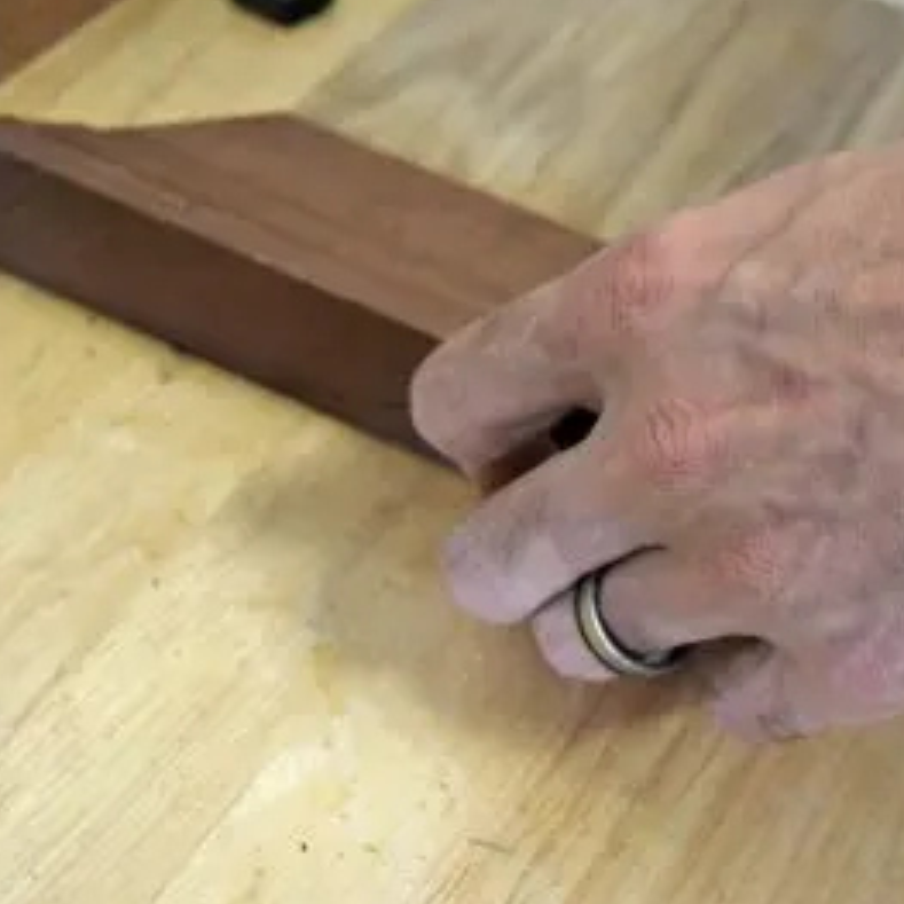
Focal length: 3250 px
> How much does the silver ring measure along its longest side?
0.9 inches
